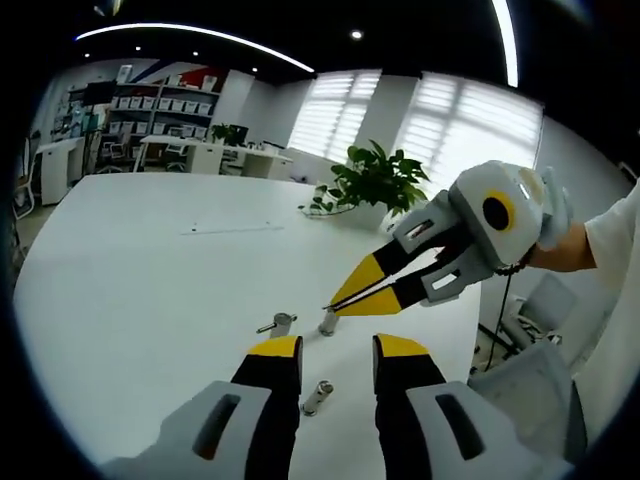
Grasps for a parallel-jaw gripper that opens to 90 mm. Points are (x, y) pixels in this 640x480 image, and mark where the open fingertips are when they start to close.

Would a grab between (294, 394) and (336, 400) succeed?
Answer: Yes

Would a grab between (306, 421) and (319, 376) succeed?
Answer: Yes

